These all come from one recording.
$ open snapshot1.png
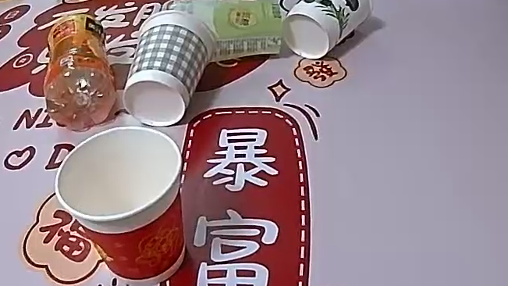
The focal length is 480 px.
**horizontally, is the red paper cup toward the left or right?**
left

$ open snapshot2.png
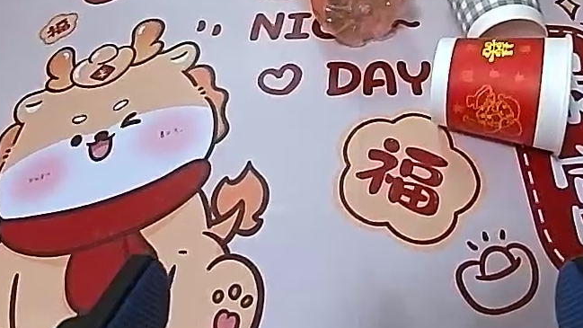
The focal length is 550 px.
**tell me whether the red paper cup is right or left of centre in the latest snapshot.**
right

